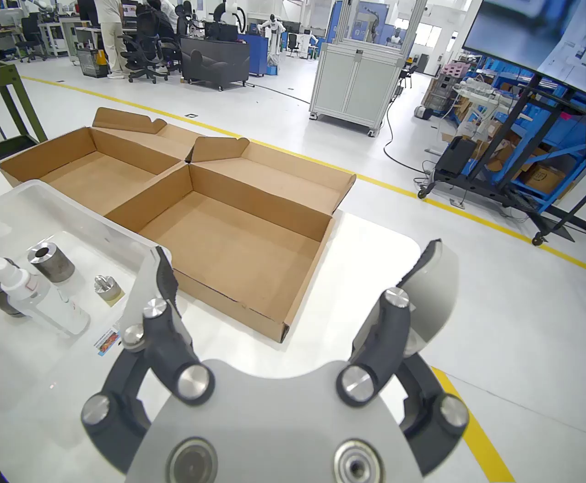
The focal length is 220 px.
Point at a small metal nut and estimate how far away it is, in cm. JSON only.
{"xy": [108, 287], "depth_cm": 28.1}
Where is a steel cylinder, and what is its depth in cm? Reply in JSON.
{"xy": [50, 263], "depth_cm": 29.3}
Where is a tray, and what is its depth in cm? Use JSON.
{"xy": [68, 206], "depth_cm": 30.9}
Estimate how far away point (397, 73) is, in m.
2.238
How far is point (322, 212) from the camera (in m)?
0.399
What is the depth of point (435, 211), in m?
1.725
